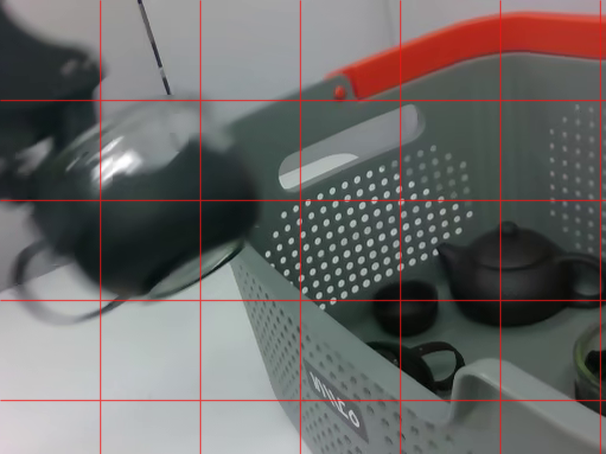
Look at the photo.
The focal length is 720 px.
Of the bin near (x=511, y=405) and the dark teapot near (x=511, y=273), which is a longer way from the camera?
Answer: Looking at the bin near (x=511, y=405) and the dark teapot near (x=511, y=273), the one further back is the dark teapot.
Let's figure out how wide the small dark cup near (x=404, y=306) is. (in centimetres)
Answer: Edge to edge, the small dark cup near (x=404, y=306) spans 4.7 cm.
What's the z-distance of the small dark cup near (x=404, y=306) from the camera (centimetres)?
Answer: The estimated depth of the small dark cup near (x=404, y=306) from the camera is 53.4 cm.
